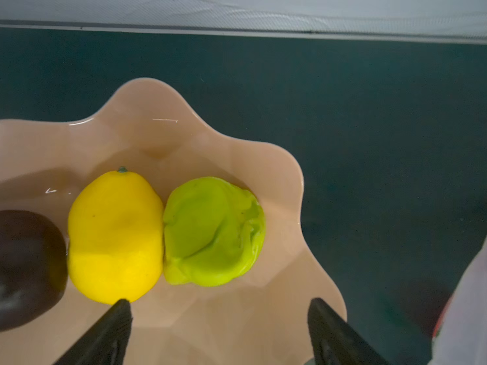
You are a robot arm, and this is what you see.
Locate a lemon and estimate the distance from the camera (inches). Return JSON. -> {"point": [116, 237], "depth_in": 5.1}
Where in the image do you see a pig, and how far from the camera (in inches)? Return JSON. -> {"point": null, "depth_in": null}
